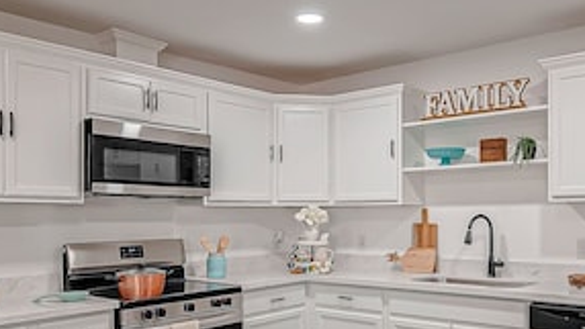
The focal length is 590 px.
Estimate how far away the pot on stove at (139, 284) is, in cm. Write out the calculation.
Opposite edges: (117, 286), (166, 282)
Actual span ≈ 28.1 cm
Span in the image = sqrt((166 - 117)^2 + (286 - 282)^2) = 49 px
Distance = focal length * actual span / span in the image = 590 * 28.1 / 49 = 338.3 cm
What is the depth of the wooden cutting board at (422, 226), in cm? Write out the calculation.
Opposite edges: (424, 207), (424, 248)
Actual span ≈ 31.3 cm
Span in the image = 248 - 207 = 41 px
Distance = focal length * actual span / span in the image = 590 * 31.3 / 41 = 450.4 cm
